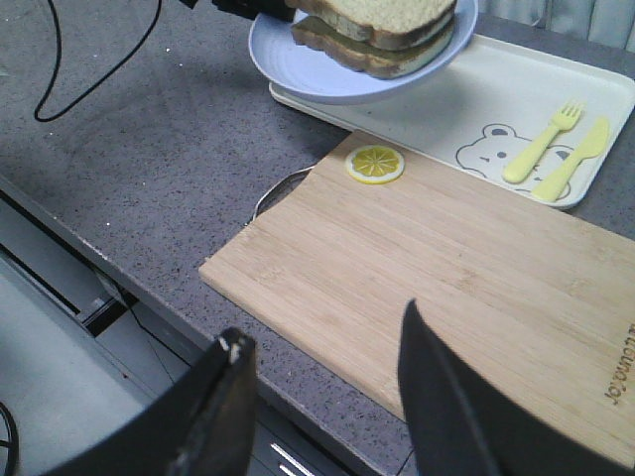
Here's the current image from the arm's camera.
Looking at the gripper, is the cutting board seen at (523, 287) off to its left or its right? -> right
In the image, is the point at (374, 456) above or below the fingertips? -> below
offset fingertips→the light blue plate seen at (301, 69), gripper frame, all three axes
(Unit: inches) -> 0.8 in left, 1.8 in up, 16.4 in forward
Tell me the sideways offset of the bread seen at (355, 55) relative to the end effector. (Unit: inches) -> 1.3 in right
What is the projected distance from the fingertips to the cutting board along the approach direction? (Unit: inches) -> 9.7 in
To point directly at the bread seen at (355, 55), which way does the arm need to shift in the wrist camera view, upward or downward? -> up
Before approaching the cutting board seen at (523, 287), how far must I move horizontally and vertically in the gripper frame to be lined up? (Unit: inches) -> 6.2 in right, 4.3 in down
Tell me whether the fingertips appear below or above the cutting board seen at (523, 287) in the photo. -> below
